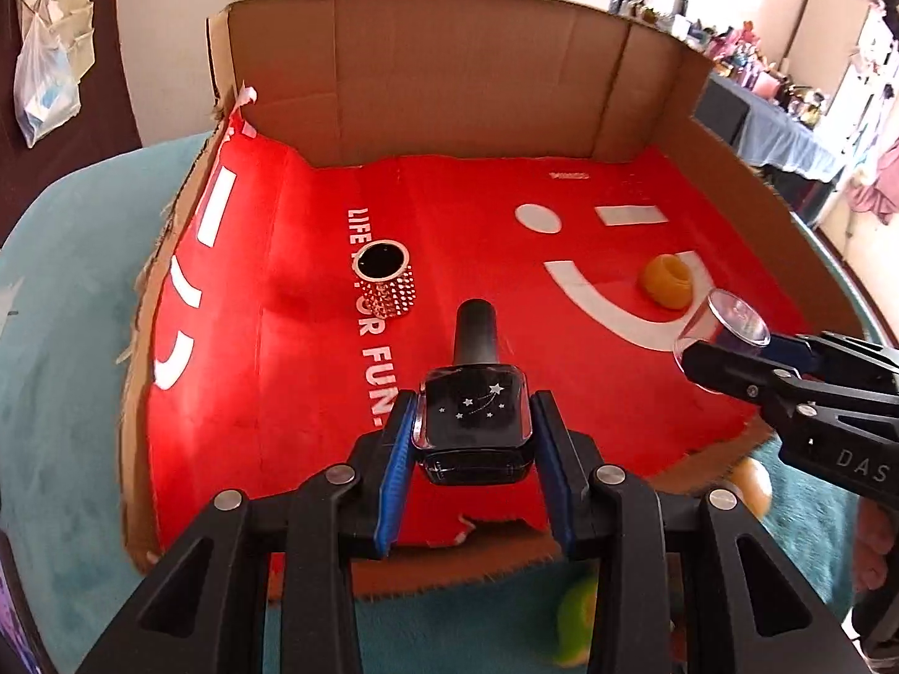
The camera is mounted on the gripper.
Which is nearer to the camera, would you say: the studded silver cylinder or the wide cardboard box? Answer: the studded silver cylinder
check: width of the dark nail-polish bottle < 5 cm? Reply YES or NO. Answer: YES
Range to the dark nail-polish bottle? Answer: approx. 10.3 cm
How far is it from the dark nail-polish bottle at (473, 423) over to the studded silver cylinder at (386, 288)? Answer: approx. 8.3 cm
